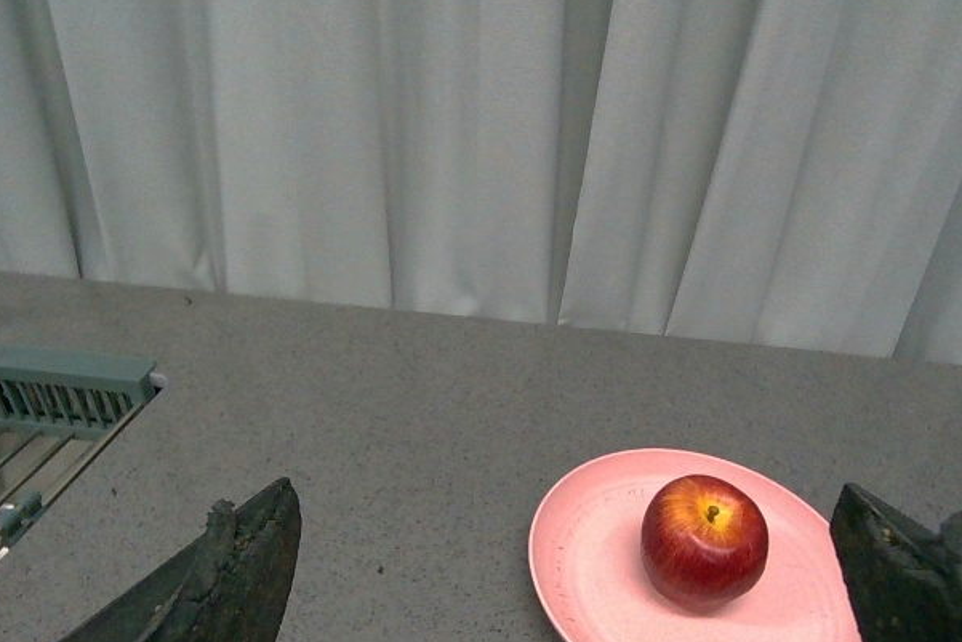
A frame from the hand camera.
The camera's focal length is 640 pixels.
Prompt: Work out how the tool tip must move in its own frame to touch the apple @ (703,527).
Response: right by 113 mm, down by 201 mm, forward by 214 mm

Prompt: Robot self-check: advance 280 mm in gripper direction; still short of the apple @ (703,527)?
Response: no

